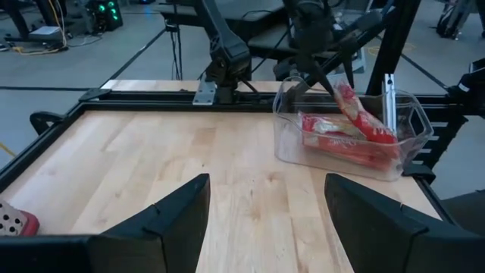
The distance between the camera and the bin located at [288, 144] comes out to 45.1 centimetres.
The lateral move that lines the hand up with the bin located at [288, 144] is 6.9 centimetres to the right.
